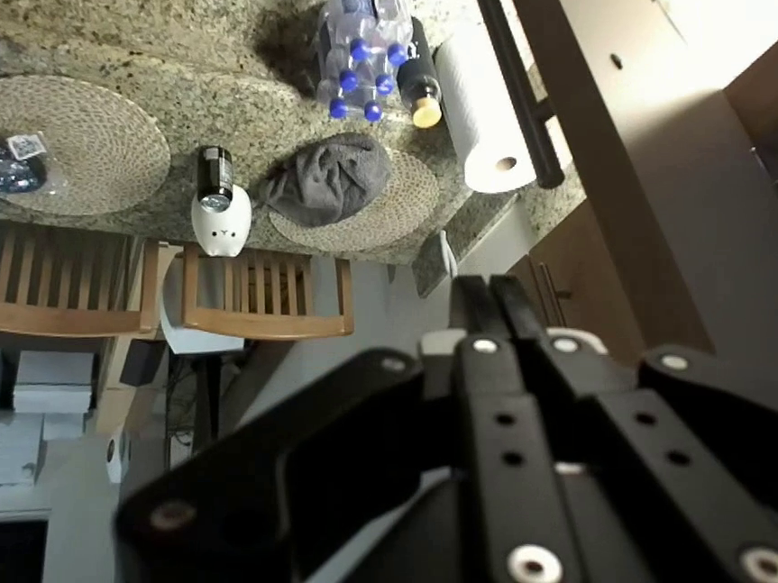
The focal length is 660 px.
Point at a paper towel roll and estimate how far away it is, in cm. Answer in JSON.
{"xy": [484, 115], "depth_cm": 114.8}
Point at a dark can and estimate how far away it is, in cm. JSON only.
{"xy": [215, 172], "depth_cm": 123.9}
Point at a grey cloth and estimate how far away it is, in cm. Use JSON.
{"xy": [331, 180], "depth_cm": 130.4}
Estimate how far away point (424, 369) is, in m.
0.119
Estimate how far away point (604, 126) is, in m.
0.233
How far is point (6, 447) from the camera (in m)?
4.016
